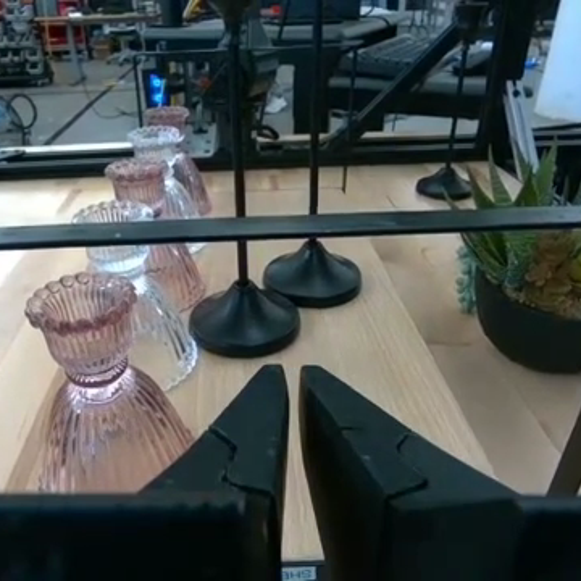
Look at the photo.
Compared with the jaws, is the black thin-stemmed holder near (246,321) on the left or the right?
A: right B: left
B
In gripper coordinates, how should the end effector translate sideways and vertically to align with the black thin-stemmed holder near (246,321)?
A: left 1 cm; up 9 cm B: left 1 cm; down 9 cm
B
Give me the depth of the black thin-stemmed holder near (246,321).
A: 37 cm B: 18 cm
A
